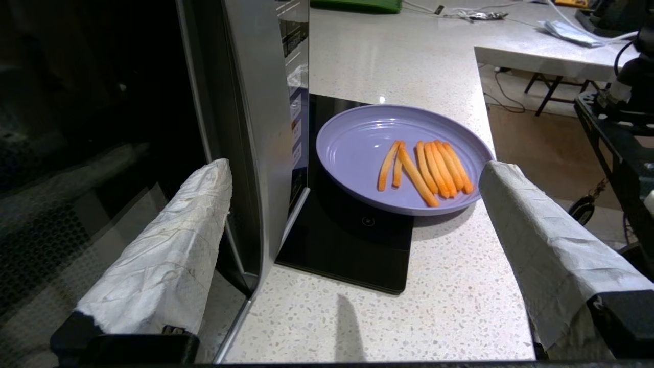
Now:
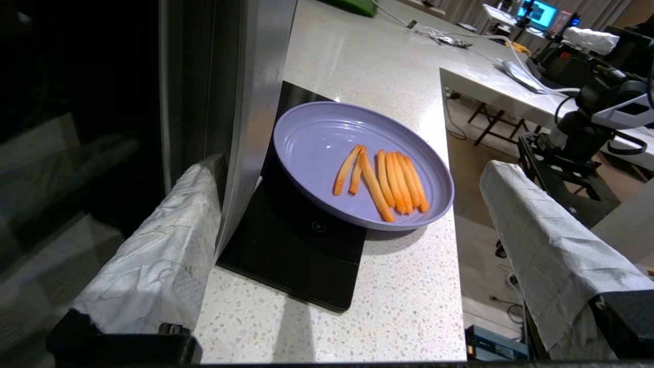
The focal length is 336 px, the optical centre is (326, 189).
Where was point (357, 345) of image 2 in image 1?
[416, 321]
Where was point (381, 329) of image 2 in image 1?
[438, 306]
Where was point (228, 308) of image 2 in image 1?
[298, 300]
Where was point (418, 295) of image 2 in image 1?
[472, 272]
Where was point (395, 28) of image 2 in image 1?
[422, 18]
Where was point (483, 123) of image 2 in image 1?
[541, 91]
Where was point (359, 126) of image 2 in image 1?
[396, 123]
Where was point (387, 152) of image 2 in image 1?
[425, 142]
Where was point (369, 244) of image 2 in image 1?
[418, 231]
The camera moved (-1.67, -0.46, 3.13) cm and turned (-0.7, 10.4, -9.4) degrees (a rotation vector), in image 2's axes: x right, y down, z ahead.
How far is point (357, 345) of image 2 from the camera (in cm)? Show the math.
Match in image 1: (416, 321)
Lens distortion: small
Without the rotation = (416, 321) rotated by (0.7, -10.4, 9.4) degrees = (332, 321)
Shift in x = 332 - 357 = -25 px
Pixels from centre = 332 - 326 = 6 px
Depth = (focal length * move right - pixels from centre * move ahead) / shift = (336 * (-1.67) - 6 * 3.13) / (-25) = (-561.12 - 18.78) / (-25) = -579.9 / (-25) = 23.2 cm
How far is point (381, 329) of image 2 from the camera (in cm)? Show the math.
Match in image 1: (438, 306)
Lens distortion: small
Without the rotation = (438, 306) rotated by (0.7, -10.4, 9.4) degrees = (354, 308)
Shift in x = 354 - 381 = -27 px
Pixels from centre = 354 - 326 = 28 px
Depth = (focal length * move right - pixels from centre * move ahead) / shift = (336 * (-1.67) - 28 * 3.13) / (-27) = (-561.12 - 87.64) / (-27) = -648.76 / (-27) = 24.0 cm
